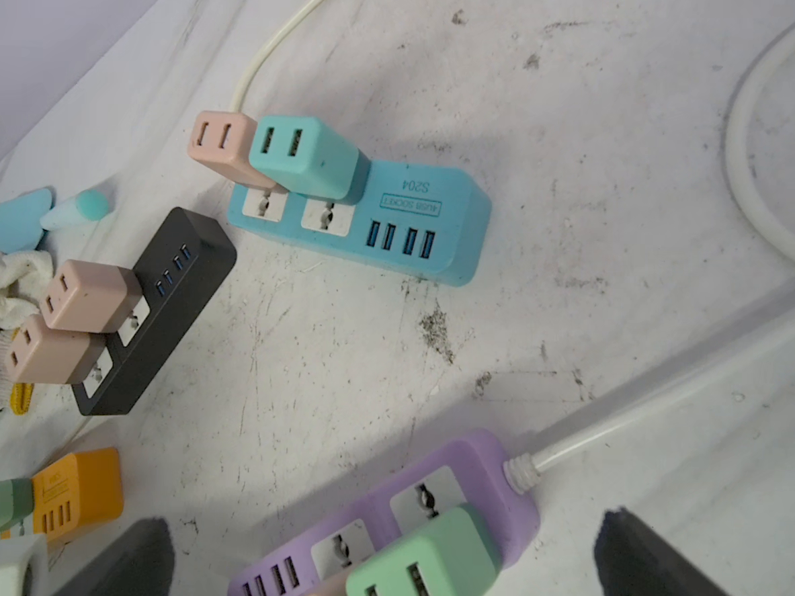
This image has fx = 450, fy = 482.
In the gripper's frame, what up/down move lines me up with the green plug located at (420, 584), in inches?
3 inches down
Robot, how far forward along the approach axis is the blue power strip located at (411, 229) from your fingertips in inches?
About 6 inches
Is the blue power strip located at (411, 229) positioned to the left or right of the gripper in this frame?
Right
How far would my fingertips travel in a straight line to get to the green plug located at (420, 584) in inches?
About 3 inches
